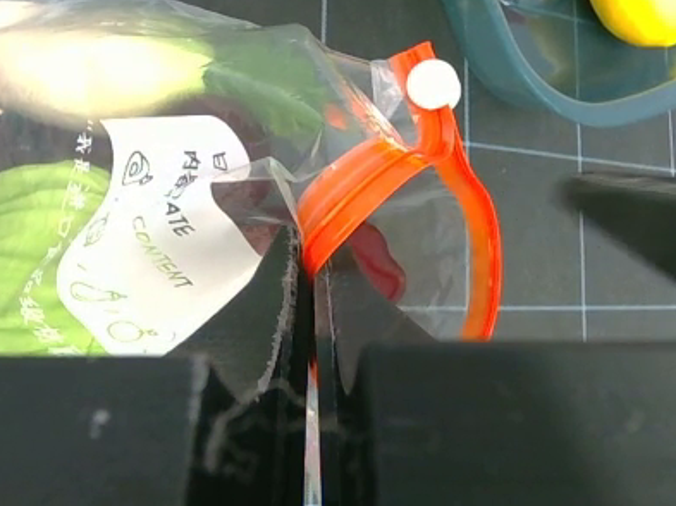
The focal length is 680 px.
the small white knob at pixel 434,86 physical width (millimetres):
16
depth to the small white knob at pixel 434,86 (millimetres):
199
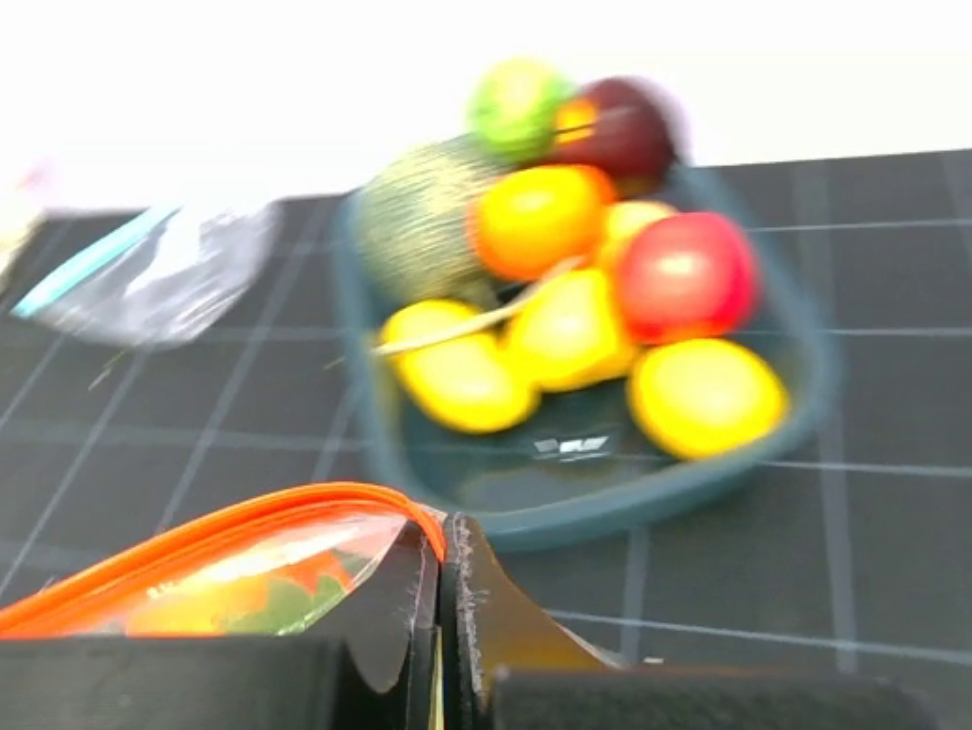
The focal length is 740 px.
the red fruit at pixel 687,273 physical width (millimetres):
78
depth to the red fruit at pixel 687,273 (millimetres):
397
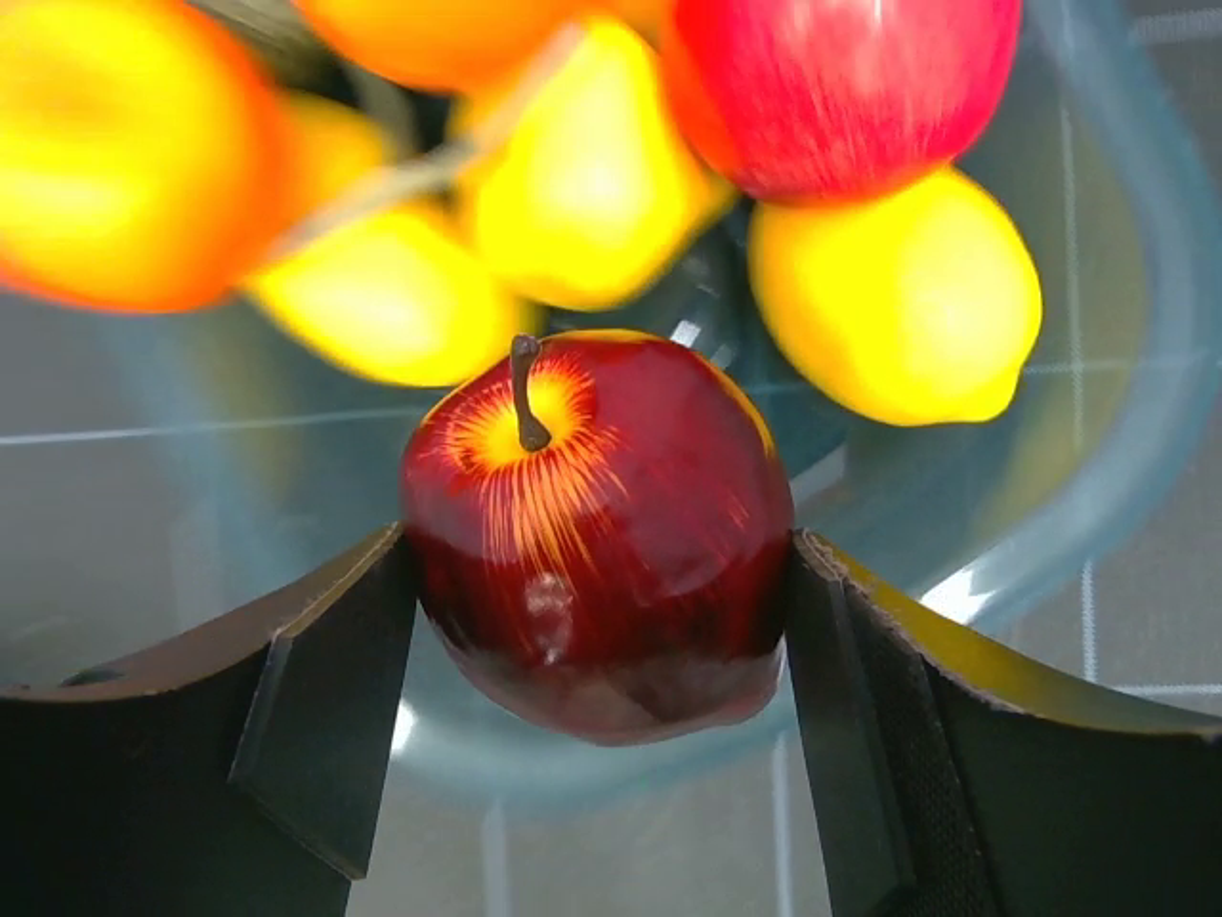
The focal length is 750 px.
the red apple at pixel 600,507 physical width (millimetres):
67
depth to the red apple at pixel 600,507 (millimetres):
117
